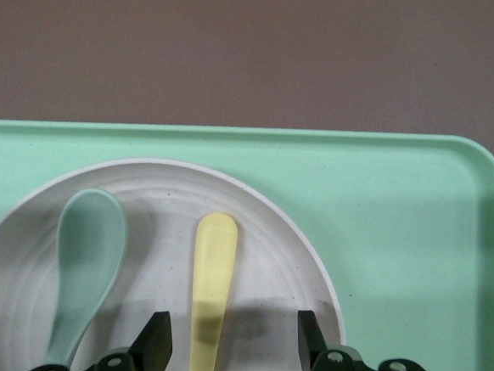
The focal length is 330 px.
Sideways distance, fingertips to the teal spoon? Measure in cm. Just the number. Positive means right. -7.6
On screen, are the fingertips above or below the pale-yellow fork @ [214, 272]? below
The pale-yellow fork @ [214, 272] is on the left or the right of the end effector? left
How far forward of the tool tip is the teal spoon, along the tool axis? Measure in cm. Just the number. 0.8
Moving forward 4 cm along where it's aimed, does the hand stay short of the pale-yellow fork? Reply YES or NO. NO
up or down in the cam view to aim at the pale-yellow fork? up
